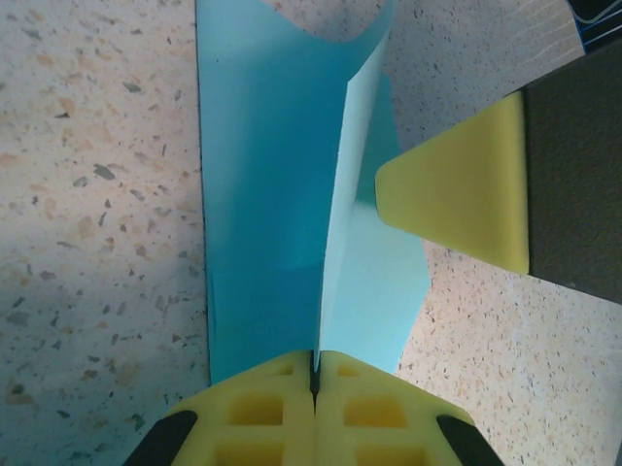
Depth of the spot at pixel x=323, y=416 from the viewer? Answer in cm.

6.3

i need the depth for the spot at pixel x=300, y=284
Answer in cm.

12.5

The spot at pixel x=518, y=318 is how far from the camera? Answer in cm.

21.7

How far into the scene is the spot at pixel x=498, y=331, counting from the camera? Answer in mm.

199

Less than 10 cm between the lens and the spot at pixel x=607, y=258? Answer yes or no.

Yes

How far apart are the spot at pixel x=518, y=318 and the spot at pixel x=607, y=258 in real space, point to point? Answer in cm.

16.8

